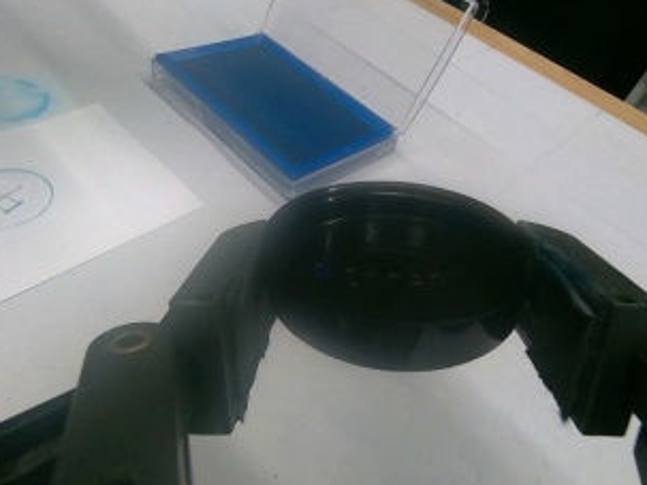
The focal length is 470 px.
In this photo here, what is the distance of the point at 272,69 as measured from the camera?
0.31 meters

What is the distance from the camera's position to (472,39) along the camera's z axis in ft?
1.46

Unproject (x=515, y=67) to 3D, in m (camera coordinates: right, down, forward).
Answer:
(0.179, -0.163, 0.419)

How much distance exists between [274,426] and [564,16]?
70.73 inches

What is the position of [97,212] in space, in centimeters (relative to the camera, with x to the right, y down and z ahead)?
(-10.4, -1.4, 22.2)

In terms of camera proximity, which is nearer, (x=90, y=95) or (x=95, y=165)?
(x=95, y=165)

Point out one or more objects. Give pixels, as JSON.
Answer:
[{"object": "round black cap", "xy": [398, 276]}]

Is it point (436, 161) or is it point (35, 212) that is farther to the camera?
point (436, 161)

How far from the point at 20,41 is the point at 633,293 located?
0.36 metres

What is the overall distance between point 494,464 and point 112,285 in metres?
0.17

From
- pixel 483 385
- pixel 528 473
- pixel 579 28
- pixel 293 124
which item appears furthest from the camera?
pixel 579 28

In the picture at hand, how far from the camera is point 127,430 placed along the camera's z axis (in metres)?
0.05

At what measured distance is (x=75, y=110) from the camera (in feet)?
0.88

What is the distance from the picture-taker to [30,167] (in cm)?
23.3

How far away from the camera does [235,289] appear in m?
0.08

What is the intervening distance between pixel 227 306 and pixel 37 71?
28.7 cm

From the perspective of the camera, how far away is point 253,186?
251mm

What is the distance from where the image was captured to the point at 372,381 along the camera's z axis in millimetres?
186
